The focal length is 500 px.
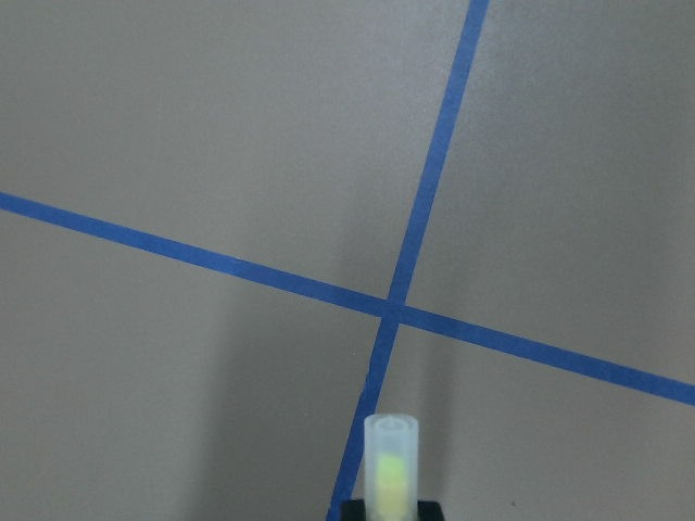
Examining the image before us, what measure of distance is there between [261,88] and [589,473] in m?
0.277

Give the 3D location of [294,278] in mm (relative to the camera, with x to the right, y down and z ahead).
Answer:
(-30, 11, 283)

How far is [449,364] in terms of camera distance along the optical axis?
270 mm

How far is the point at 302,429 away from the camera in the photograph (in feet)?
0.910

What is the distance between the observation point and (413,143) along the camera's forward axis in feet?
0.922

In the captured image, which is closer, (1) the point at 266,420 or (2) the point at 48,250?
(1) the point at 266,420

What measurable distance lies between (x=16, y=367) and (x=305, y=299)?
0.181 metres

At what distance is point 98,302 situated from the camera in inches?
11.66

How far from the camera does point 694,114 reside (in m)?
0.265

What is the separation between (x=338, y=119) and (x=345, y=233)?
0.066 m

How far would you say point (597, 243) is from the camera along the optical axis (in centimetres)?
26.6

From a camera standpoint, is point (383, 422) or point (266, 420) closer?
point (383, 422)

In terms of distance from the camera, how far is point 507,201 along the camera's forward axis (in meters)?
0.273

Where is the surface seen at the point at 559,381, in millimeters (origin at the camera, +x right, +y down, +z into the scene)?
(111, 65, 263)

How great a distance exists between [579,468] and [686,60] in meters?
0.224

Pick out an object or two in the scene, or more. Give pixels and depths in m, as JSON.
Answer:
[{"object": "yellow pen", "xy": [390, 469], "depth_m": 0.145}]

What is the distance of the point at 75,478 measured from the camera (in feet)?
0.953

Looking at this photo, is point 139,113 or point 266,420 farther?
point 139,113
